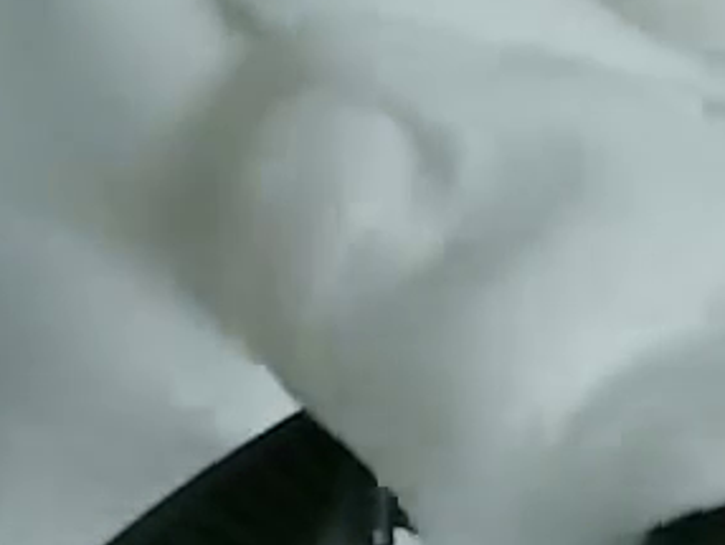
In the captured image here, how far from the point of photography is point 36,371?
0.14 meters

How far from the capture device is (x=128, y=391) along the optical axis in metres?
0.14

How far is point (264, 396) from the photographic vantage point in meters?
0.14

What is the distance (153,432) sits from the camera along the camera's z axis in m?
0.14

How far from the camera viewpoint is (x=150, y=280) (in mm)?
133

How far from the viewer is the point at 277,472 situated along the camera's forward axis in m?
0.12

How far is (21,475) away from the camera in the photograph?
0.14 m

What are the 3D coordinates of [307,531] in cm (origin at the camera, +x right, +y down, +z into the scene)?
(-0.5, 2.4, 10.8)

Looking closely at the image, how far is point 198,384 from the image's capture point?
135mm

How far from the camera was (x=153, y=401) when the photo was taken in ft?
0.45
